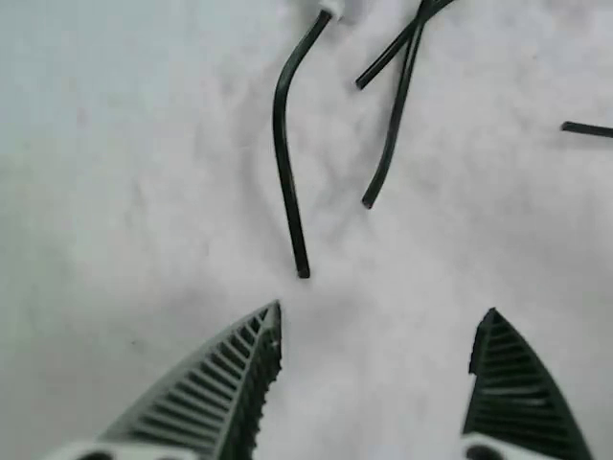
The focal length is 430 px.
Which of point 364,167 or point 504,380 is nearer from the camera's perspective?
point 504,380

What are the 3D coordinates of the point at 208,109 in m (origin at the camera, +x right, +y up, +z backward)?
(-0.035, 0.046, -0.172)

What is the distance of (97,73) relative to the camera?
0.565 ft

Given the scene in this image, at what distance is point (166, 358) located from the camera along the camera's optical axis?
0.156m

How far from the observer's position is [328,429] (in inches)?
5.94

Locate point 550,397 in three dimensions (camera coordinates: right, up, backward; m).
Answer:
(0.051, -0.034, -0.087)

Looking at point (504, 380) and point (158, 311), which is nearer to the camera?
point (504, 380)

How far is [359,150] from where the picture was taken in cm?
17.1

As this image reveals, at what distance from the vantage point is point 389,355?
0.157 meters

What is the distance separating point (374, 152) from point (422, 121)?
2.4 cm

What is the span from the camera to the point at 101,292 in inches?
6.28

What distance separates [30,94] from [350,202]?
0.431 feet

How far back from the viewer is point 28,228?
0.530 feet

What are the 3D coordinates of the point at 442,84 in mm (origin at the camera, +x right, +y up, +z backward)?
(59, 57, -177)

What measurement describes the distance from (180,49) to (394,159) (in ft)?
0.316

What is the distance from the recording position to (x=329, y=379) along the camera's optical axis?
15.4 centimetres

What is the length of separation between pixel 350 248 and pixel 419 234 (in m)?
0.027

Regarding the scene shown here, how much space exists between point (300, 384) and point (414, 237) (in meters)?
0.069

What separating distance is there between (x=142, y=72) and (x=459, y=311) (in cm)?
15.3

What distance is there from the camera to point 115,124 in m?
0.169
